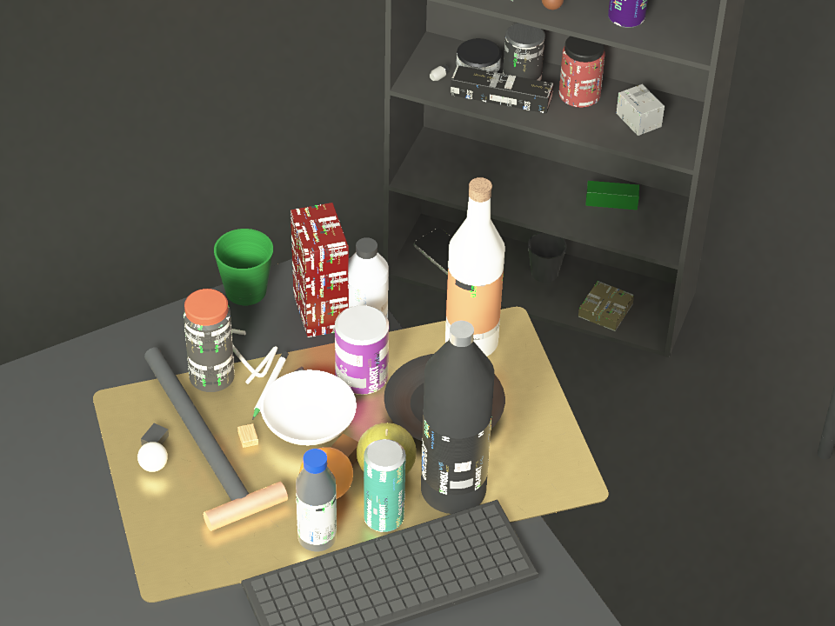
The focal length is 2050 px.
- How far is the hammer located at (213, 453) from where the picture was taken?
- 2.74 m
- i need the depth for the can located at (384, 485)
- 2.61 m
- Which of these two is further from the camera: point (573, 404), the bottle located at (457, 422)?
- point (573, 404)
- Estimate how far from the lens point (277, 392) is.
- 2.82 m
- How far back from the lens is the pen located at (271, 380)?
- 2.85 m
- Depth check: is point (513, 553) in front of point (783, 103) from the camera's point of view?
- yes
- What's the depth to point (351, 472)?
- 2.70 m
